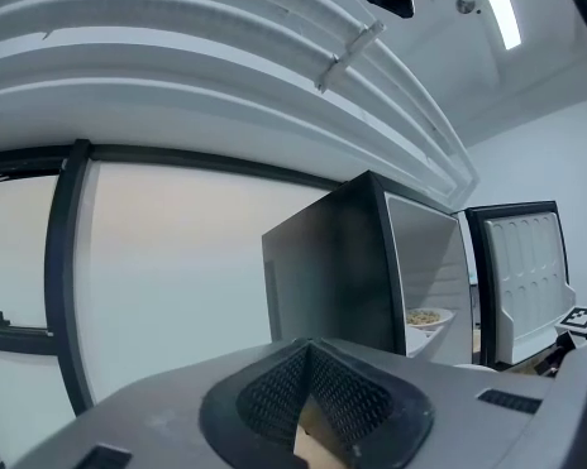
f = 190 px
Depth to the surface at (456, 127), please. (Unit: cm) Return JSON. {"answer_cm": 204.5}
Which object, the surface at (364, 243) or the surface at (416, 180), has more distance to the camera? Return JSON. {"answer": "surface at (416, 180)"}
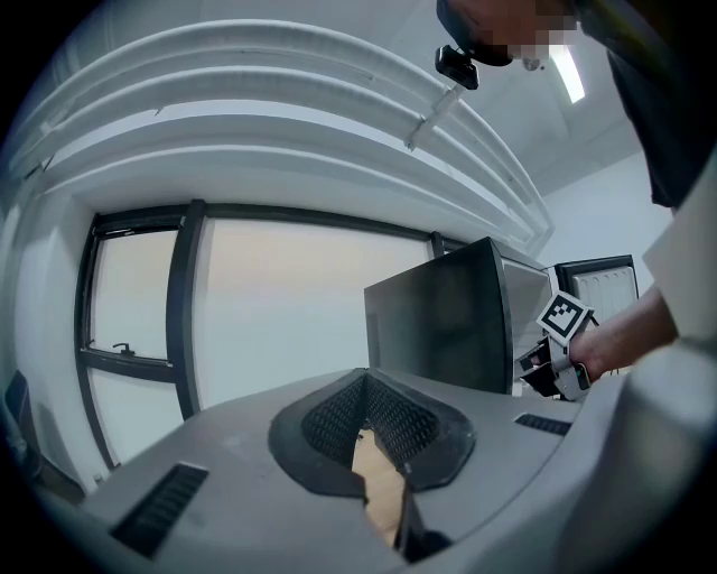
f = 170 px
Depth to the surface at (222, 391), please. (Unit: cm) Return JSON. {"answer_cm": 60.9}
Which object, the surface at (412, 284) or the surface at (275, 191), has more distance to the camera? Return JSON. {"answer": "surface at (275, 191)"}
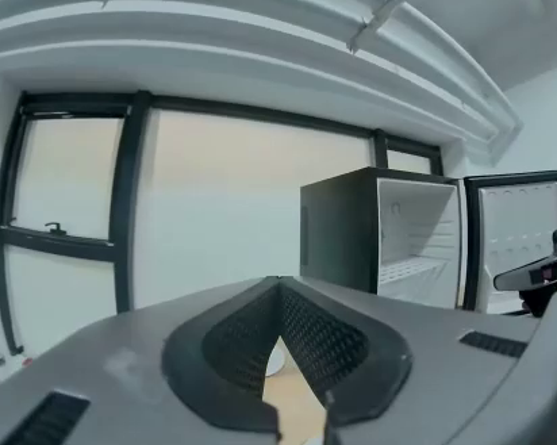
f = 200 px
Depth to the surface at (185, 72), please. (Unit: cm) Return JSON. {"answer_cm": 74.6}
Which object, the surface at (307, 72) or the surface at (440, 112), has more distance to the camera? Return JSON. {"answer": "surface at (440, 112)"}
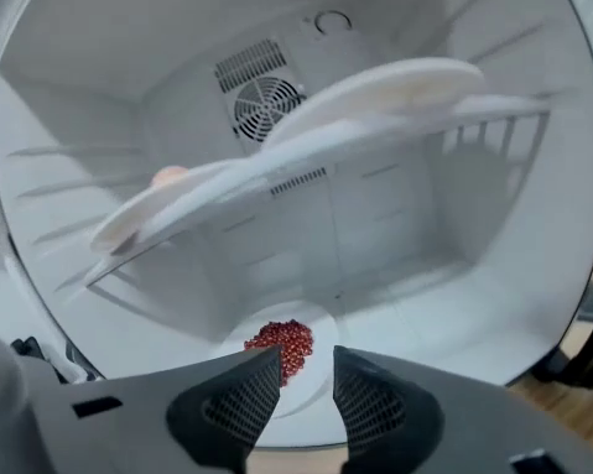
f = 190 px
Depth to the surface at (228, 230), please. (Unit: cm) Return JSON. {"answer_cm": 25.9}
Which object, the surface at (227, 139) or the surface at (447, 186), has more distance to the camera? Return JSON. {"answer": "surface at (227, 139)"}
